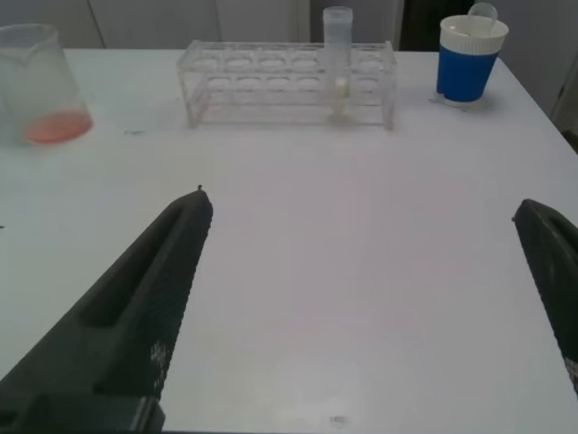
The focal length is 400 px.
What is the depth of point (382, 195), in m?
0.381
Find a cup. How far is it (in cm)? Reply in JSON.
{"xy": [473, 35], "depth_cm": 48.1}
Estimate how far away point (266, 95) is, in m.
0.468
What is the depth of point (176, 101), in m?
0.517
